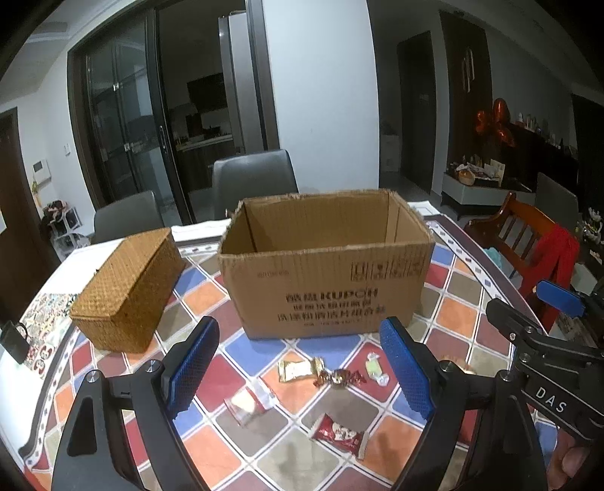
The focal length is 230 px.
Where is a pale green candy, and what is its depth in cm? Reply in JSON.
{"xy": [375, 368], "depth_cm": 25.1}
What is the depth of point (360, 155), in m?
1.276
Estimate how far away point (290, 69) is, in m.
0.954
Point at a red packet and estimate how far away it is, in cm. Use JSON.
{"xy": [340, 434], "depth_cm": 18.3}
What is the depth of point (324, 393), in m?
0.242
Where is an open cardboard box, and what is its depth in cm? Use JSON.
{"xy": [328, 272], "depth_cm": 23.1}
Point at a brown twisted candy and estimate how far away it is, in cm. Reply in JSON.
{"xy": [338, 378], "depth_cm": 24.2}
